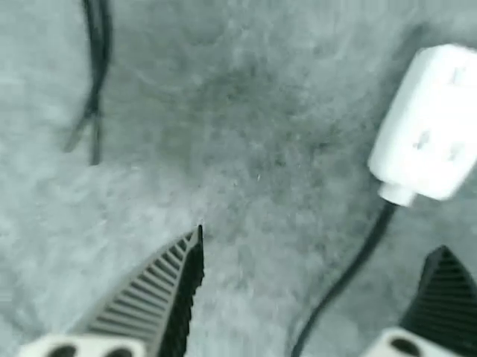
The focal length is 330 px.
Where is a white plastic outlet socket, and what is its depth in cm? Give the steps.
Pixel: (429, 123)
Edge pixels: (405, 206), (464, 47)
Apparent span = √((464 − 405)² + (206 − 47)²) = 170 px
True span ≈ 5.8 cm
Distance = focal length × true span / apparent span = 330 × 5.8 / 170 = 11.3 cm
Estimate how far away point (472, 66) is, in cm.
10.9
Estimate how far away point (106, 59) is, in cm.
14.3
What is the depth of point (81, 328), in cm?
7.8
